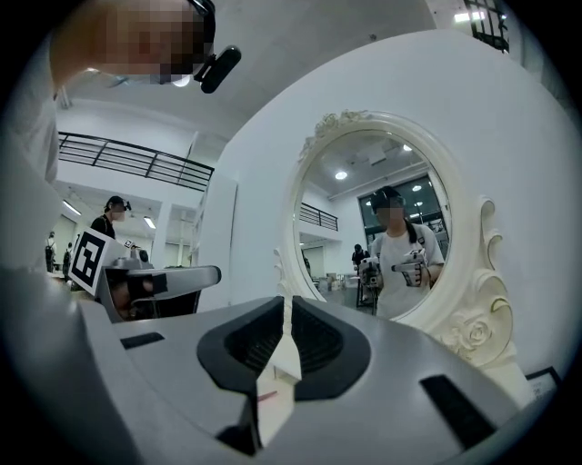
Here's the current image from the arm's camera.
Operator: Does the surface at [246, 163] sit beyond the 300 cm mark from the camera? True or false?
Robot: False
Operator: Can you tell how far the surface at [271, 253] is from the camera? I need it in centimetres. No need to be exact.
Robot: 61 cm.
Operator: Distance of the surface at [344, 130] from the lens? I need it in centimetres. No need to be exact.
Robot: Close to 38 cm.
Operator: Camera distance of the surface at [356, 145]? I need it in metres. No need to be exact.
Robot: Somewhere near 0.38 m.
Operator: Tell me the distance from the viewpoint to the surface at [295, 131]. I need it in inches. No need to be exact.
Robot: Close to 24 in.
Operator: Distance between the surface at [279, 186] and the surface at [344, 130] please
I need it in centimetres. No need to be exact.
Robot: It comes to 37 cm.
